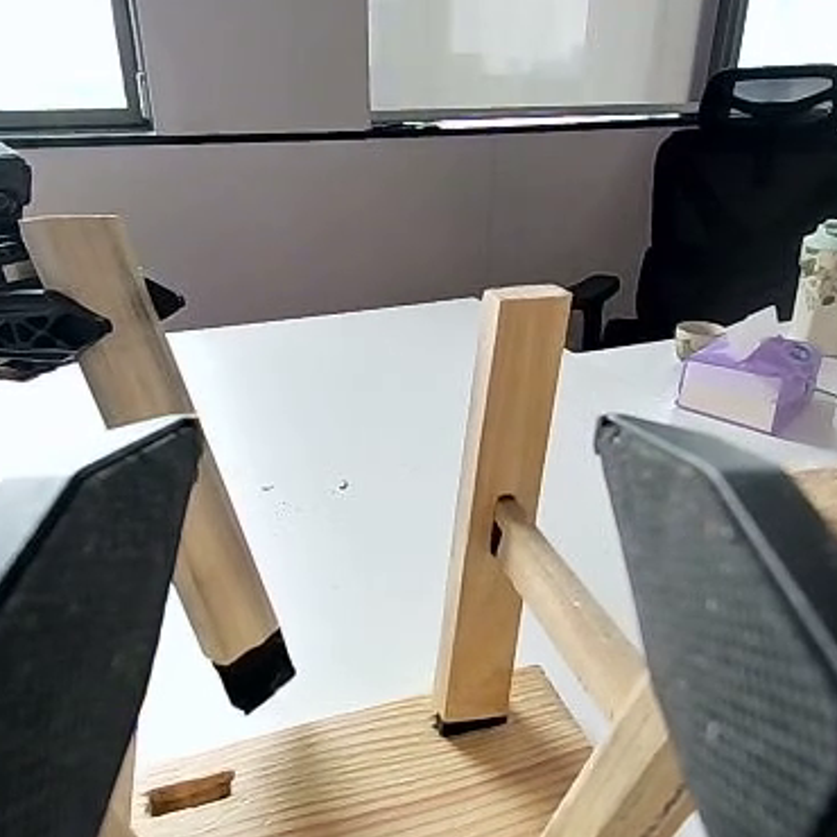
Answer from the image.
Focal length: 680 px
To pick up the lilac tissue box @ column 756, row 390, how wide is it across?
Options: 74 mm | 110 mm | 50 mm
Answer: 74 mm
